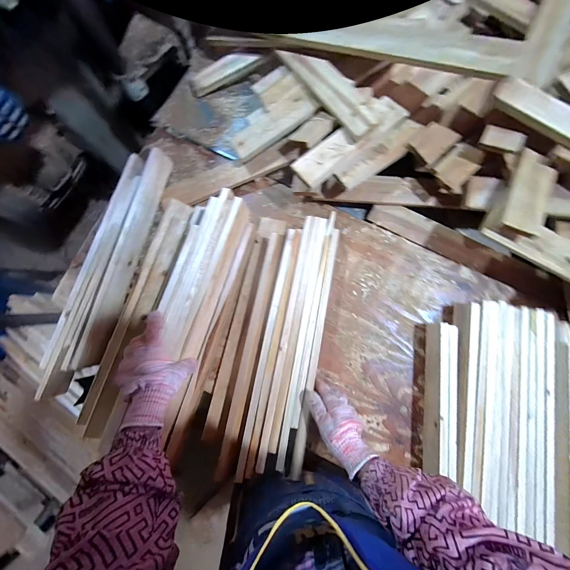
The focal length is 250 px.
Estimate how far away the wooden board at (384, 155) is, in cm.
52.9
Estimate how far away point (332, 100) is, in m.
0.524
